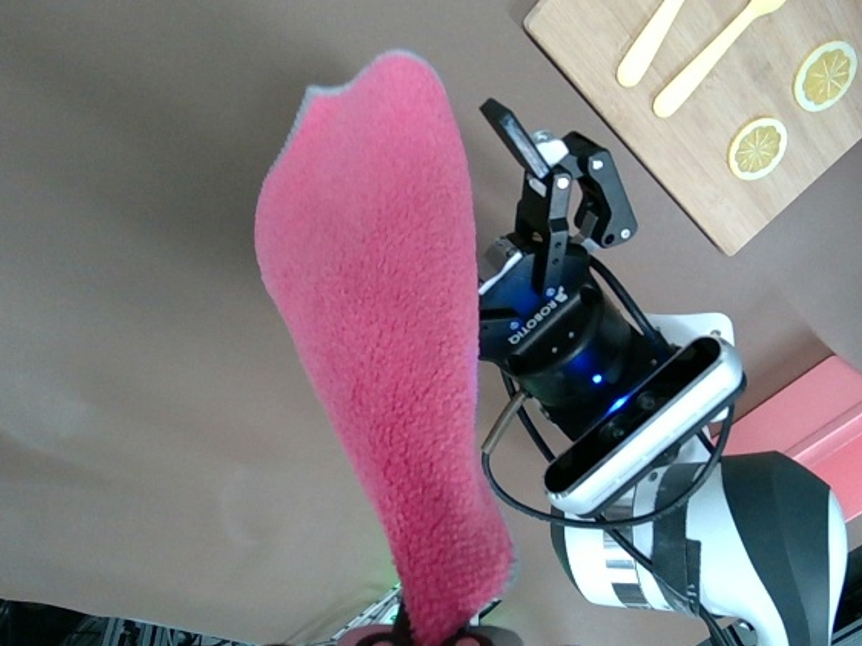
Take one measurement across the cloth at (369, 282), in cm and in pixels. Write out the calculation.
Physical size ≈ 13.3 cm
Edges: (348, 84), (406, 610)
Size in the image = √((406 − 348)² + (610 − 84)²) = 529 px
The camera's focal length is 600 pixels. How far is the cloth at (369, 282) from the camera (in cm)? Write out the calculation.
Depth = focal length × physical size / size in the image = 600 × 13.3 / 529 = 15.1 cm
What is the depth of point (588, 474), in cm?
30.1
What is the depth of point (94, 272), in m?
0.514
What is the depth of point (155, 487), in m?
0.683
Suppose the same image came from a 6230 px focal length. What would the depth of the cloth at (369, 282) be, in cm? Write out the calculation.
Depth = focal length × physical size / size in the image = 6230 × 13.3 / 529 = 156.6 cm
